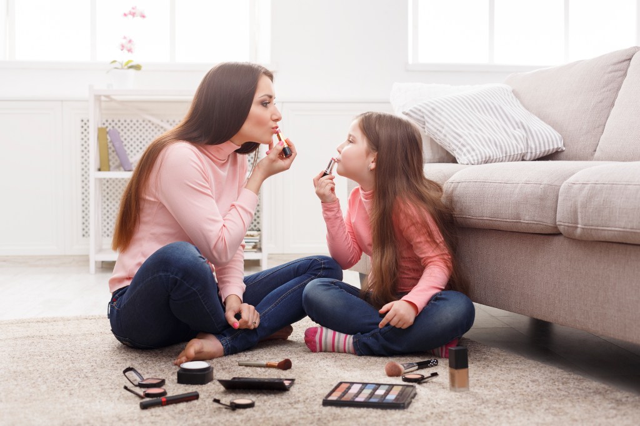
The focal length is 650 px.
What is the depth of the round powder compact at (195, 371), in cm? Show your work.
Edges: (176, 373), (213, 373)
True size parallel to the image plane: about 7.4 cm
Size in pixels = 213 - 176 = 37 px
Depth = focal length * true size / size in pixels = 650 * 7.4 / 37 = 130.0 cm
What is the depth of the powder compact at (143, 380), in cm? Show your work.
Edges: (122, 370), (163, 385)
True size parallel to the image plane: about 8.6 cm
Size in pixels = sqrt((163 - 122)^2 + (385 - 370)^2) = 44 px
Depth = focal length * true size / size in pixels = 650 * 8.6 / 44 = 127.0 cm
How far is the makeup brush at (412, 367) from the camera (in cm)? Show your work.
Edges: (384, 368), (437, 365)
True size parallel to the image plane: about 11.0 cm
Size in pixels = sqrt((437 - 384)^2 + (368 - 365)^2) = 53 px
Depth = focal length * true size / size in pixels = 650 * 11.0 / 53 = 134.9 cm
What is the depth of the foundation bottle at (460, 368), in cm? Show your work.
Edges: (458, 345), (459, 391)
True size parallel to the image plane: about 8.5 cm
Size in pixels = sqrt((459 - 458)^2 + (391 - 345)^2) = 46 px
Depth = focal length * true size / size in pixels = 650 * 8.5 / 46 = 120.1 cm
